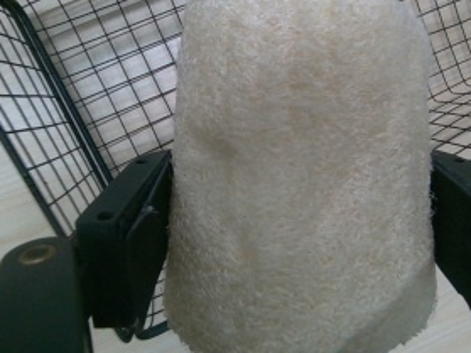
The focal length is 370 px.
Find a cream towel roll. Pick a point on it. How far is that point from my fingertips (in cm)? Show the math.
Where the fingertips would meet: pixel (293, 171), depth ≈ 11.2 cm
Cream towel roll: pixel (304, 176), depth ≈ 7.2 cm
Forward = object depth - fingertip depth = 7.2 - 11.2 = -4.0 cm
Right of the fingertips ≈ -0.2 cm
Down from the fingertips ≈ -0.1 cm
Distance = √(forward² + right² + down²) = √((-4.0)² + (-0.2)² + (-0.1)²) = 4.0 cm
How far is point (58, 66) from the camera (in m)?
0.19
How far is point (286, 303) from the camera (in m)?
0.07
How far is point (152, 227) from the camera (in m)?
0.08
